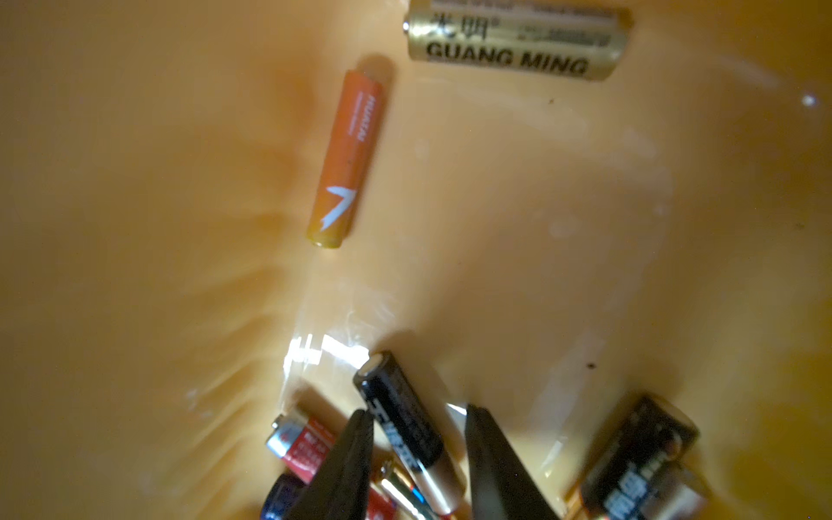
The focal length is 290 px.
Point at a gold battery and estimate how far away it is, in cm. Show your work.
Pixel: (518, 40)
Opposite edges: (403, 25), (625, 46)
Size in the image = √((625 - 403)² + (46 - 25)²) = 223 px
Real size ≈ 4.9 cm
Depth = focal length × real size / size in the image = 290 × 4.9 / 223 = 6.4 cm
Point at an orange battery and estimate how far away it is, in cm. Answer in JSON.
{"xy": [347, 157], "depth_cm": 7.6}
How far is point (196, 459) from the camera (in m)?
0.086
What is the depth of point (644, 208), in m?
0.077
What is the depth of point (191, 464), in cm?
8.5
